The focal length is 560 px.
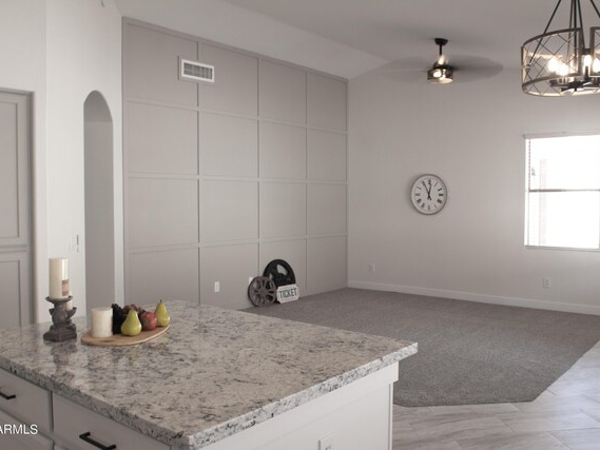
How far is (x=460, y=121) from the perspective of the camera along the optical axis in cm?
769

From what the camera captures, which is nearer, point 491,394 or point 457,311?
point 491,394

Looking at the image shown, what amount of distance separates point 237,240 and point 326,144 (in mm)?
2273

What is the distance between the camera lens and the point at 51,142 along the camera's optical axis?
403cm

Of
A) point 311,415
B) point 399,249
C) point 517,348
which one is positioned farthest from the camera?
point 399,249

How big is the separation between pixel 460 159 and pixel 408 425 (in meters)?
4.96

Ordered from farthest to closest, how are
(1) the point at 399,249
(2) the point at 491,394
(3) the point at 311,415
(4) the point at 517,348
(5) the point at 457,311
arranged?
(1) the point at 399,249 → (5) the point at 457,311 → (4) the point at 517,348 → (2) the point at 491,394 → (3) the point at 311,415

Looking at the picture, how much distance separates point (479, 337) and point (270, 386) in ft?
15.1

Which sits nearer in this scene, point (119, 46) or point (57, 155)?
point (57, 155)

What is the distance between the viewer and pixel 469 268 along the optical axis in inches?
303

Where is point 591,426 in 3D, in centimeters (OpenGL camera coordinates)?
(180, -125, -347)

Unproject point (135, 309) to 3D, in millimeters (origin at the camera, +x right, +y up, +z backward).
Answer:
(-612, -314, -2085)

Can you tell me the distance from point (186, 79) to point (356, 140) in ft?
10.7

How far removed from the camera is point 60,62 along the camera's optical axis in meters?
4.11

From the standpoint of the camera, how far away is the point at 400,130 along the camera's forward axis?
8.23 metres

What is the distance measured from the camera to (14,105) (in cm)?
379

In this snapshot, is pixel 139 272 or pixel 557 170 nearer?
pixel 139 272

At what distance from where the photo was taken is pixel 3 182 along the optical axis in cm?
379

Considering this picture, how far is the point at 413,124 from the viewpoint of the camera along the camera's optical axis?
26.6 feet

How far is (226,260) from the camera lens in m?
6.77

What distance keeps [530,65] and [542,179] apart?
14.1 ft

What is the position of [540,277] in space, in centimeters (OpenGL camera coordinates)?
(306, -67, -714)

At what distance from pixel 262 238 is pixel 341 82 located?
9.44 feet
